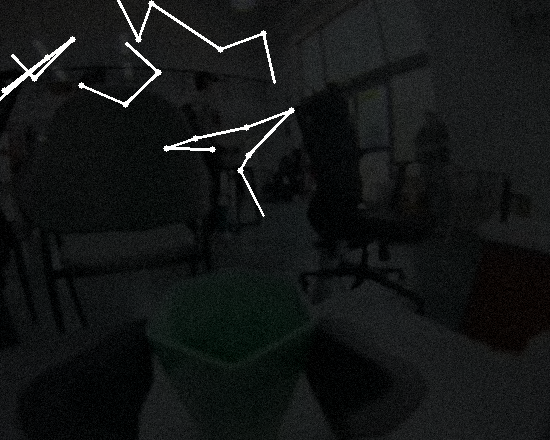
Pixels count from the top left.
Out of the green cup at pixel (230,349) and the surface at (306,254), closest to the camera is the green cup at pixel (230,349).
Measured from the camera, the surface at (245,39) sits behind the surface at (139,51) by 1.19m.
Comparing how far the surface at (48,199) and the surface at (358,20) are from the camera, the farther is the surface at (358,20).
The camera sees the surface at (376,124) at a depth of 4.12m.
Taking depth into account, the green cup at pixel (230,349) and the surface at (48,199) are 0.45m apart.
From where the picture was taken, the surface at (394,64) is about 3.45m away.
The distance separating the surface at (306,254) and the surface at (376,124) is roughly 3.51m.
